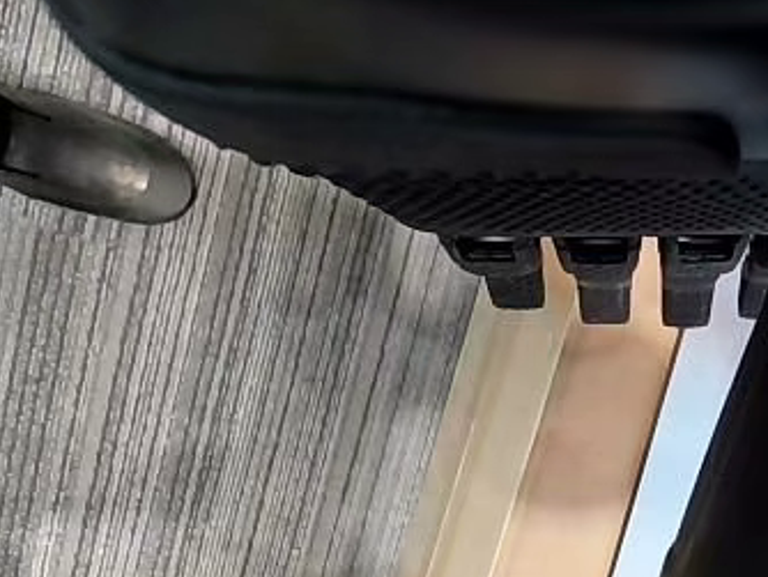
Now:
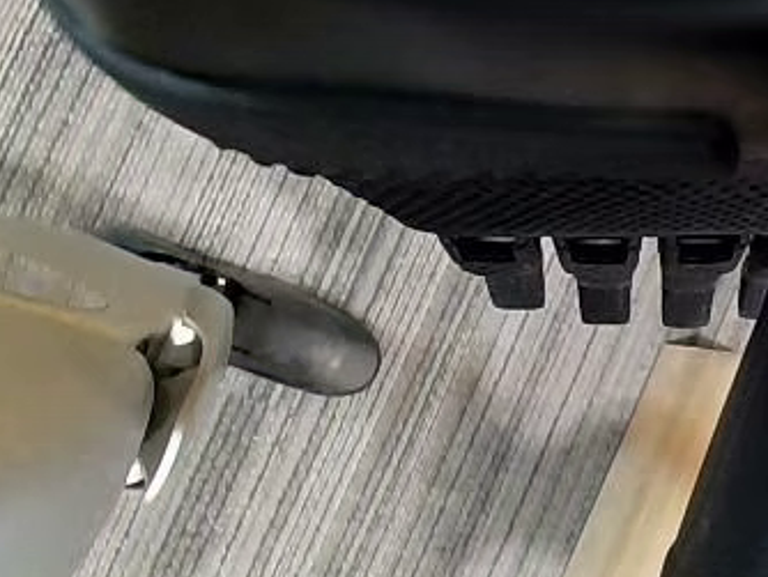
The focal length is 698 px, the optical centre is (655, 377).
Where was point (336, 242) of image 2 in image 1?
hidden
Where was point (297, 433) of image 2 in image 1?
[123, 267]
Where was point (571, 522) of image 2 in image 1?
[448, 345]
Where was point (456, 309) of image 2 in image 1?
hidden
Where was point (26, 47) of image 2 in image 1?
out of view
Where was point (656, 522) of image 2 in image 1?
[523, 330]
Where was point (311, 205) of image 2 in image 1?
hidden
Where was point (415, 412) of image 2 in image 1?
[252, 240]
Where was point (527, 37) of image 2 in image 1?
on the gripper
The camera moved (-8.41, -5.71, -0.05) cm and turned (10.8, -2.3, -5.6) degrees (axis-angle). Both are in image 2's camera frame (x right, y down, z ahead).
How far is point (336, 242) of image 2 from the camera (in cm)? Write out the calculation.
Match in image 1: hidden, so can't triangulate
Depth by eye ≈ 50.5 cm
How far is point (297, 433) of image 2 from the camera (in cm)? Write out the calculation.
Match in image 1: (123, 267)
Lens distortion: small
Without the rotation = (123, 267) rotated by (-10.8, 2.3, 5.6) degrees = (181, 353)
Parallax in x = 181 - 297 = -116 px
Pixels from centre = 181 - 655 = -474 px
Depth = (focal length * move right - pixels from centre * move ahead) / parallax = (698 * (-8.41) - (-474) * (-0.05)) / (-116) = (-5870.18 - 23.7) / (-116) = -5893.88 / (-116) = 50.8 cm
